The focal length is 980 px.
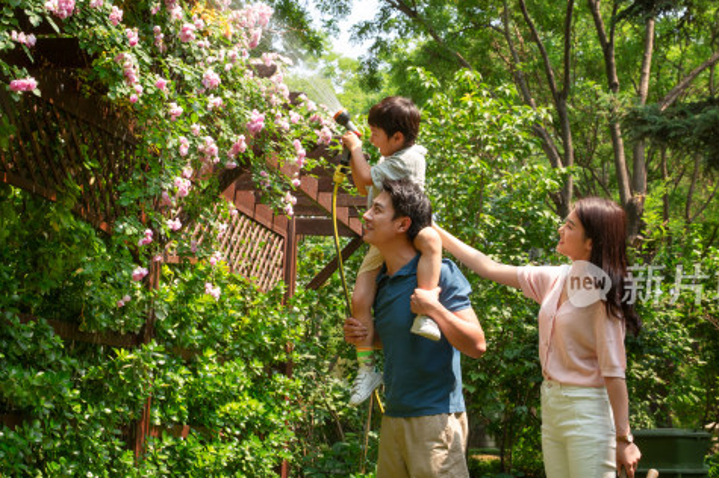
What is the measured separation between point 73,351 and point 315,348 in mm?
5134

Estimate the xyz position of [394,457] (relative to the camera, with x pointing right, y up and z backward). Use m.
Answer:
(0.12, -0.77, -3.44)

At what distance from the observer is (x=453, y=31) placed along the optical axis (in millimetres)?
17881

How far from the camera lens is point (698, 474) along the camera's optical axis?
8.96 meters

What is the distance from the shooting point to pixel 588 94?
1943 cm

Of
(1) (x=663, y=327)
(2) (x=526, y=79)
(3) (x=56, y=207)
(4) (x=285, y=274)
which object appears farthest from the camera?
(2) (x=526, y=79)

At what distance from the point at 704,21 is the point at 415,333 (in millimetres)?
12815

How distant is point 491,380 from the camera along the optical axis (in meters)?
10.6

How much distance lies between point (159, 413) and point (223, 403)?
848mm

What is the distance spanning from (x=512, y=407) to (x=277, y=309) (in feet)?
14.8

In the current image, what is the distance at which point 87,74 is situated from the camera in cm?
437

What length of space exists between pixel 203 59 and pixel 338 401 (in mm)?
5851

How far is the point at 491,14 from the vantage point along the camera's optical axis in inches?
703

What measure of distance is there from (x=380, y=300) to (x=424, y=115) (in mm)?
8611

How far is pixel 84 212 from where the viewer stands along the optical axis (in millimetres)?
4576

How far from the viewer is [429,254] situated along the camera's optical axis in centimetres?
339

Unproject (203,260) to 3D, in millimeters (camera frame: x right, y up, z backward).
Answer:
(-907, -128, -5637)

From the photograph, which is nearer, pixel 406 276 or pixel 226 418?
pixel 406 276

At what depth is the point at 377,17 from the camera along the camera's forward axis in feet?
58.5

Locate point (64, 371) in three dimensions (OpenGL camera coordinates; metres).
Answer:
(-1.32, -0.59, -4.29)

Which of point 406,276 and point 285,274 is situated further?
point 285,274

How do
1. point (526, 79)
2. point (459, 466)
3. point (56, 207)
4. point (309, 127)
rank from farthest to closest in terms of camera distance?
point (526, 79) → point (309, 127) → point (56, 207) → point (459, 466)

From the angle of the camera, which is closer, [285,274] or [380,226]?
[380,226]
